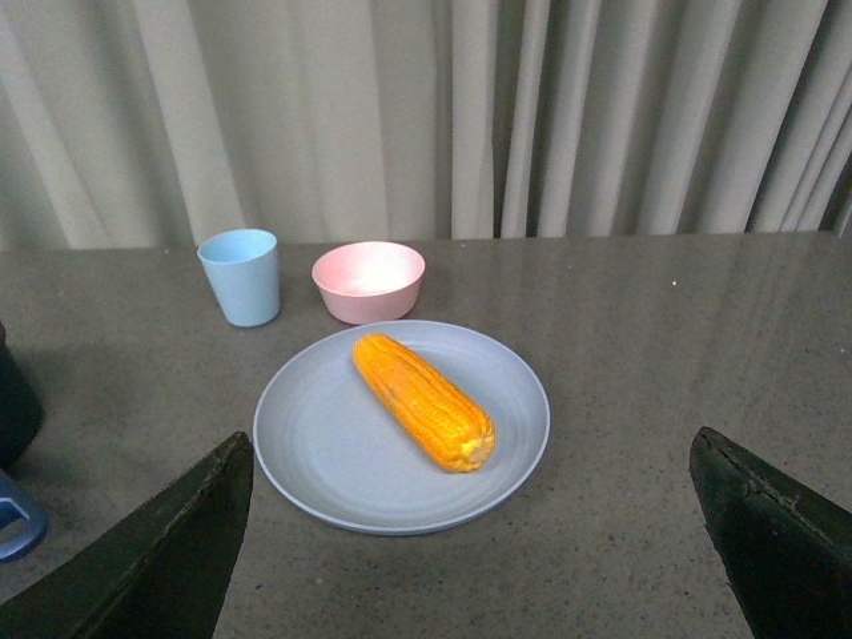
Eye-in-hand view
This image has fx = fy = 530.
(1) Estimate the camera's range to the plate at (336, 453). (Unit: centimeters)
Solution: Maybe 39.9 cm.
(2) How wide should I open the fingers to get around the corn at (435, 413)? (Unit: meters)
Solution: Best guess: 0.048 m.
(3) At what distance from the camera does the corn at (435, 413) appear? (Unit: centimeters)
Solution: I'd say 37.6 cm.
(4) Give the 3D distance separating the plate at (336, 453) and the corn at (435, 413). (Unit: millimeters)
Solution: About 85 mm.
